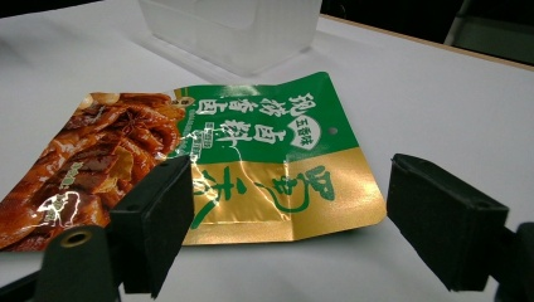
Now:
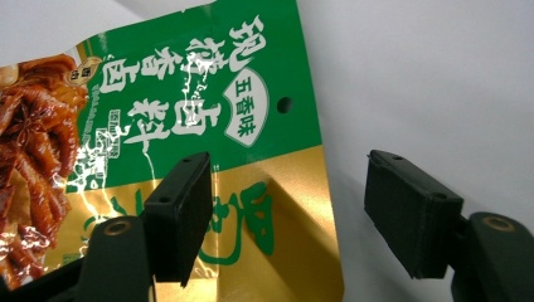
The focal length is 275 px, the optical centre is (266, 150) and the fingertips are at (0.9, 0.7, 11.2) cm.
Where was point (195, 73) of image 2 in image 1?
[267, 114]
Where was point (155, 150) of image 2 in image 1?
[242, 146]
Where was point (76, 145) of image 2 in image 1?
[177, 137]
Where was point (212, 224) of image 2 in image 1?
[284, 190]
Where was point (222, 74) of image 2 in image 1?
[285, 117]
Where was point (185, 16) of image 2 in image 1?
[258, 88]
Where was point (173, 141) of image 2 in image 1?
[254, 143]
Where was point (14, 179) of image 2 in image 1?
[119, 151]
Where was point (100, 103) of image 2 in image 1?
[195, 119]
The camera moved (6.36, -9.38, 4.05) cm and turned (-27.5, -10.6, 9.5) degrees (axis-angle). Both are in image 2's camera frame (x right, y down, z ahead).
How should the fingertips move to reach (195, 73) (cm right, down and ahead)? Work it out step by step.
Match in image 1: (267, 114)
Lens distortion: small
Without the rotation = (267, 114) rotated by (27.5, 10.6, -9.5) degrees = (305, -49)
Disparity in y = -49 - 73 = -122 px
Pixels from centre = -49 - 150 = -199 px
Depth = (focal length * move down - pixels from centre * move ahead) / disparity = (275 * (-9.38) - (-199) * 4.05) / (-122) = (-2579.5 - (-805.95)) / (-122) = -1773.55 / (-122) = 14.5 cm
Right of the camera = (x - centre x) * depth / focal length = (195 - 266) * 14.5 / 275 = -3.7 cm
Down from the camera = (y - centre y) * depth / focal length = (73 - 150) * 14.5 / 275 = -4.1 cm
Offset = (right, down, depth) - fingertips = (-3.7, -4.1, 14.5) - (0.9, 0.7, 11.2) = (-4.6, -4.8, 3.3) cm
Between the fingers? no
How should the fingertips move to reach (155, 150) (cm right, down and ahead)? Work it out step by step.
Match in image 1: (242, 146)
Lens distortion: small
Without the rotation = (242, 146) rotated by (27.5, 10.6, -9.5) degrees = (281, 2)
Disparity in y = 2 - 150 = -148 px
Pixels from centre = 2 - 150 = -148 px
Depth = (focal length * move down - pixels from centre * move ahead) / disparity = (275 * (-9.38) - (-148) * 4.05) / (-148) = (-2579.5 - (-599.4)) / (-148) = -1980.1 / (-148) = 13.4 cm
Right of the camera = (x - centre x) * depth / focal length = (155 - 266) * 13.4 / 275 = -5.4 cm
Down from the camera = (y - centre y) * depth / focal length = (150 - 150) * 13.4 / 275 = 0.0 cm
Offset = (right, down, depth) - fingertips = (-5.4, 0.0, 13.4) - (0.9, 0.7, 11.2) = (-6.3, -0.7, 2.2) cm
Between the fingers? no
